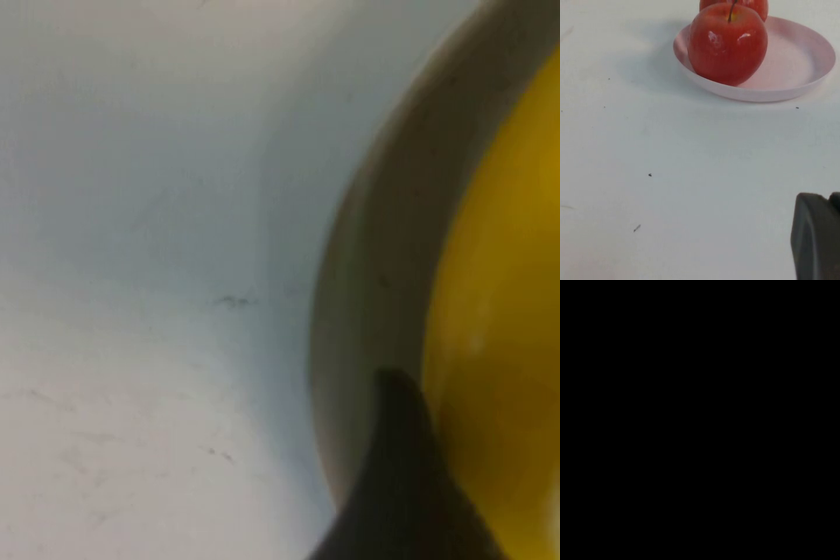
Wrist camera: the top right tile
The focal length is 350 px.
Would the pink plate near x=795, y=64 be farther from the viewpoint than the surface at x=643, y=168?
yes
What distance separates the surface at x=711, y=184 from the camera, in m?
Somewhere near 0.280 meters.
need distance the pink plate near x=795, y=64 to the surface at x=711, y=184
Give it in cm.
Best guess: 21.1 centimeters.
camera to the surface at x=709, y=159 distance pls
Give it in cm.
The depth is 30.0 centimeters.
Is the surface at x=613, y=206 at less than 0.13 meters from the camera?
no
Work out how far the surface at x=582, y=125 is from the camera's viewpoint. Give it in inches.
Roughly 13.0 inches.
